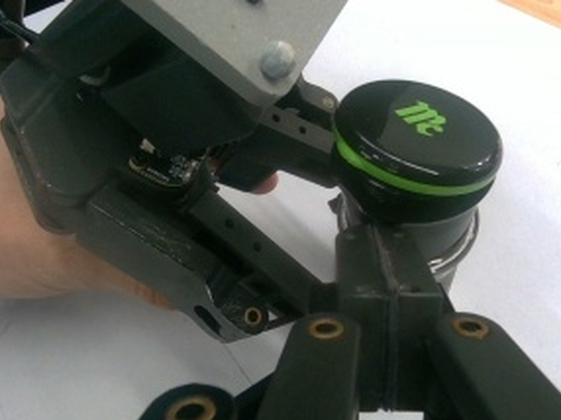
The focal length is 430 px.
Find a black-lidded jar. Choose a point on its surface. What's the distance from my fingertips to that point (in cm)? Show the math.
Where the fingertips would meet: at (366, 260), depth ≈ 11.2 cm
Black-lidded jar: at (414, 163), depth ≈ 9.1 cm
Ahead = object depth - fingertip depth = 9.1 - 11.2 = -2.1 cm
Right of the fingertips ≈ 0.9 cm
Down from the fingertips ≈ -2.2 cm
Straight-line distance = √(ahead² + right² + down²) = √((-2.1)² + 0.9² + (-2.2)²) = 3.2 cm
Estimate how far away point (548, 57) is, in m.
0.28
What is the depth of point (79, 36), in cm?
6.7
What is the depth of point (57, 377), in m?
0.19
